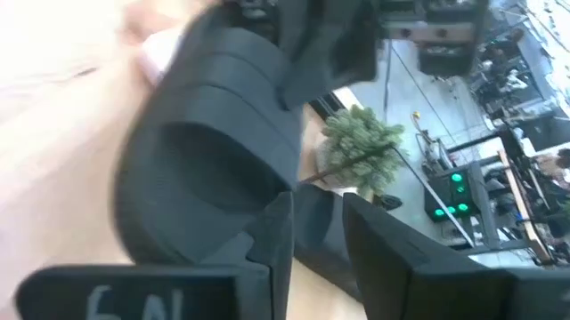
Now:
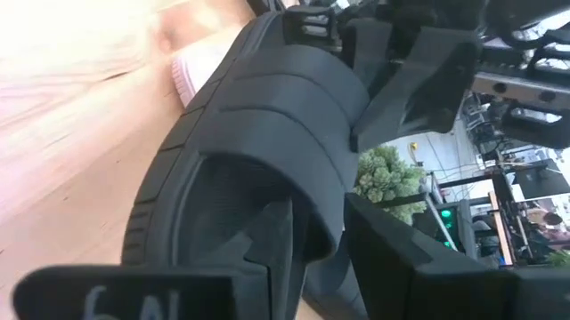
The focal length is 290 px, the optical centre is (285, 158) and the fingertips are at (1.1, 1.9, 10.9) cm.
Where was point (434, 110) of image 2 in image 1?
[354, 63]
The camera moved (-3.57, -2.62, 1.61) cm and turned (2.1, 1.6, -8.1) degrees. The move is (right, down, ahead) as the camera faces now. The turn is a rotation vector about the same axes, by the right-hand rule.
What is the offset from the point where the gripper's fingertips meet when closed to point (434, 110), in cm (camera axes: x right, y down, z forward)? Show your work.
Same point in image 1: (354, 63)
Lens distortion: small
Without the rotation = (354, 63) rotated by (-2.1, -1.6, 8.1) degrees = (357, 85)
Parallax in x = 357 - 434 = -77 px
Pixels from centre = 357 - 285 = 72 px
Depth = (focal length * move right - pixels from centre * move ahead) / parallax = (290 * (-3.57) - 72 * 1.61) / (-77) = (-1035.3 - 115.92) / (-77) = -1151.22 / (-77) = 15.0 cm
Right of the camera = (x - centre x) * depth / focal length = (434 - 285) * 15.0 / 290 = 7.7 cm
Down from the camera = (y - centre y) * depth / focal length = (110 - 158) * 15.0 / 290 = -2.5 cm
Offset = (right, down, depth) - fingertips = (7.7, -2.5, 15.0) - (1.1, 1.9, 10.9) = (6.6, -4.4, 4.1) cm
Would closing now pinch that exact spot? no
